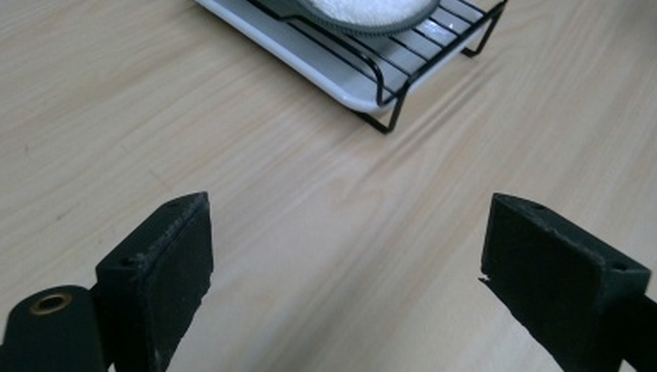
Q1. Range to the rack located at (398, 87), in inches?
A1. 8.6 inches

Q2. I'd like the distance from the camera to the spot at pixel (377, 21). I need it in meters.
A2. 0.210 meters

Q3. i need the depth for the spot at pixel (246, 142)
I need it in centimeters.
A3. 21.5 centimeters

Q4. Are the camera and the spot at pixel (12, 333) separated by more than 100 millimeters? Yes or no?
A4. No

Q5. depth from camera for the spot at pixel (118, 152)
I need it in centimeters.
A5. 20.3 centimeters

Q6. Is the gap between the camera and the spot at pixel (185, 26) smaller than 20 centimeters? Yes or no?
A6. No

